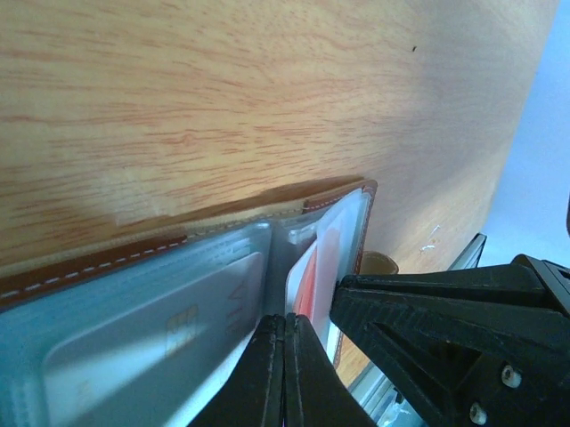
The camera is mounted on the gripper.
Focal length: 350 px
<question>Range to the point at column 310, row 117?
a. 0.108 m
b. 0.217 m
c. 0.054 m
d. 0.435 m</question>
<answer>a. 0.108 m</answer>
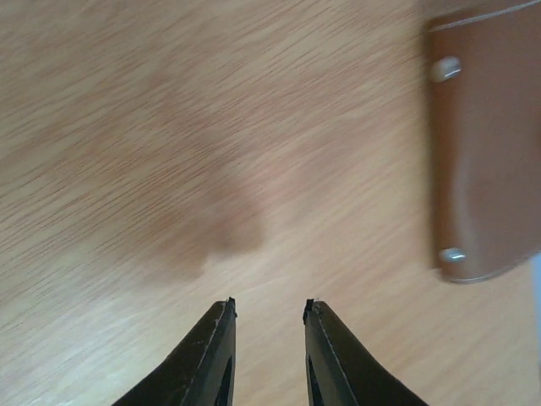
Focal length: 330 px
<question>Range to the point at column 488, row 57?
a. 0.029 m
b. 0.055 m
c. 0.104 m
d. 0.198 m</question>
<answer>c. 0.104 m</answer>
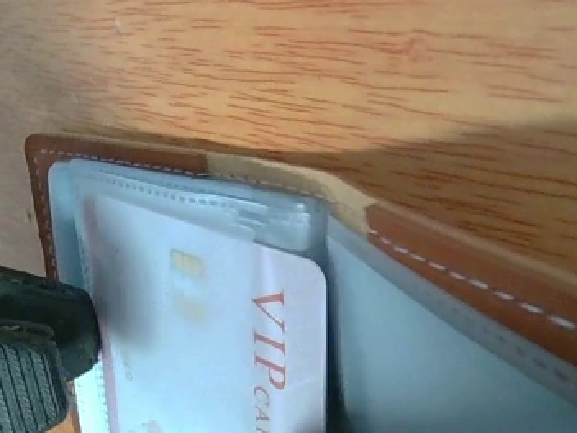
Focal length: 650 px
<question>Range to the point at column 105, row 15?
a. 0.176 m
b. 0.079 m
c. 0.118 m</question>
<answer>c. 0.118 m</answer>
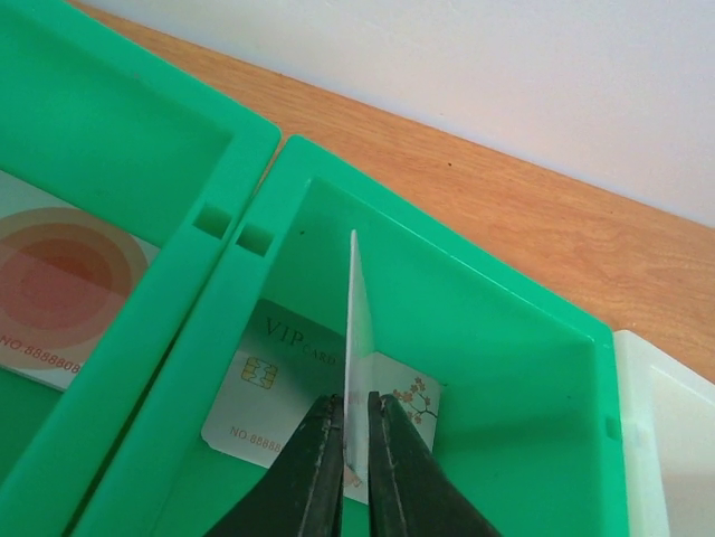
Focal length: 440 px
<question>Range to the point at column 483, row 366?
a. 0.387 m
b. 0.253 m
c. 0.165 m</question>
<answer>c. 0.165 m</answer>
